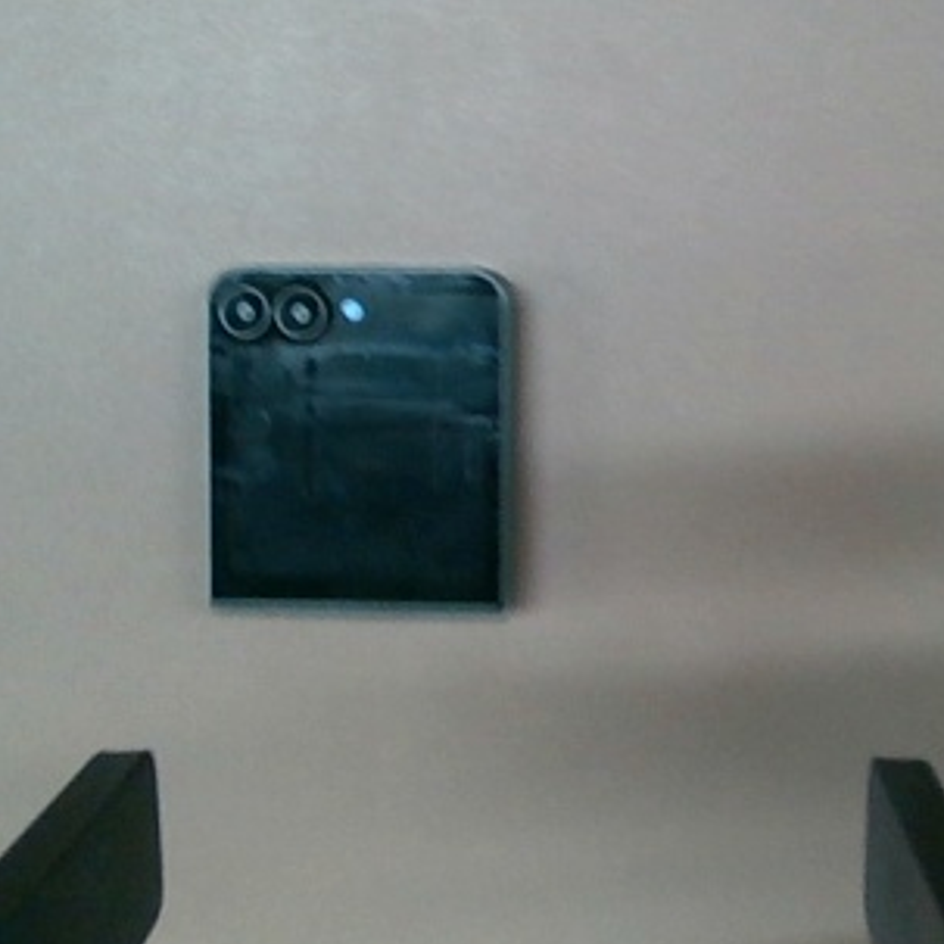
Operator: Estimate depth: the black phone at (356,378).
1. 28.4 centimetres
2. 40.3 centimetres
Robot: 1.
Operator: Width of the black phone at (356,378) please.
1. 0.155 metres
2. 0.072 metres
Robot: 2.
